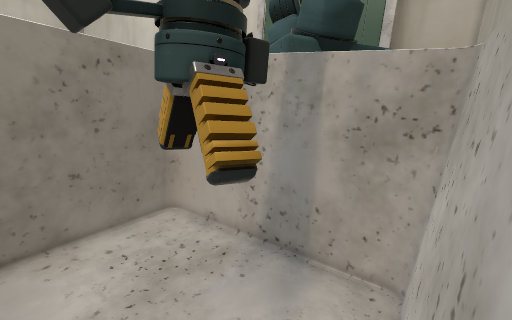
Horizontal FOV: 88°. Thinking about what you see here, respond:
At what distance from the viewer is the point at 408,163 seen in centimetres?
33.2

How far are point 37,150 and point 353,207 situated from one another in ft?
1.427

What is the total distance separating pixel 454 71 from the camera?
0.980ft

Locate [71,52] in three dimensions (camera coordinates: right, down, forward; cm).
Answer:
(-26.0, -15.1, 37.5)

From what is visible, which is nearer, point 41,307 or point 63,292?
point 41,307

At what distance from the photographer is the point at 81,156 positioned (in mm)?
403

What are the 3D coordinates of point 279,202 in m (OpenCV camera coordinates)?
(0.038, 0.069, 0.433)

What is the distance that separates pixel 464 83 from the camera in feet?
0.944

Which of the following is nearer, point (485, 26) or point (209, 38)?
point (209, 38)

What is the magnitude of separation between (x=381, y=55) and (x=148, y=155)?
1.364 feet

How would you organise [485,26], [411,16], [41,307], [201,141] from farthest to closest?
[411,16], [485,26], [41,307], [201,141]

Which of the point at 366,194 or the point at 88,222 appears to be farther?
the point at 88,222

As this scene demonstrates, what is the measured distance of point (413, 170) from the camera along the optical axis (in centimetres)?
33.0

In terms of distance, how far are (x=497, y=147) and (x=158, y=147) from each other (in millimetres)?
497

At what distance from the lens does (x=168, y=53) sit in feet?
0.603

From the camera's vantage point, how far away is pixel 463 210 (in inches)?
6.13

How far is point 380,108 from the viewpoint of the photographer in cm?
34.4

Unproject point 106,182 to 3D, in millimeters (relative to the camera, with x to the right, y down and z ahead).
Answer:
(-247, 37, 440)

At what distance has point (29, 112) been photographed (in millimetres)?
344

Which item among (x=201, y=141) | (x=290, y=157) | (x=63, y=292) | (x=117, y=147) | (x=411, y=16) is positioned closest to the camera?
(x=201, y=141)

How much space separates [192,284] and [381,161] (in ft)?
0.955

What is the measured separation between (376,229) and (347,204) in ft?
0.159

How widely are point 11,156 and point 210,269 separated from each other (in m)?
0.292
